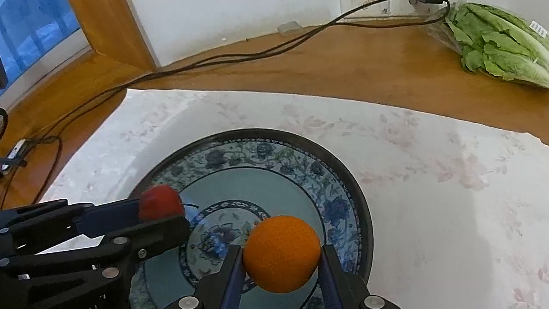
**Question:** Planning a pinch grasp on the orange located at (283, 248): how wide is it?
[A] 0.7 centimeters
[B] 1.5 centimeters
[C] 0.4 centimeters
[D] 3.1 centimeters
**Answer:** [D]

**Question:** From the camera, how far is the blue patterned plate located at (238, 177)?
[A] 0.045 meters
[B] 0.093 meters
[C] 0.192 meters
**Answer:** [C]

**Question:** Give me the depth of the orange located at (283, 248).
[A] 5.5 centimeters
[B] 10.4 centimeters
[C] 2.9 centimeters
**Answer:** [B]

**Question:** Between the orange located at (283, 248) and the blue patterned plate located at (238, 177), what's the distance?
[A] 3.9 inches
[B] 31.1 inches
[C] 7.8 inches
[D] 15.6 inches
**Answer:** [A]

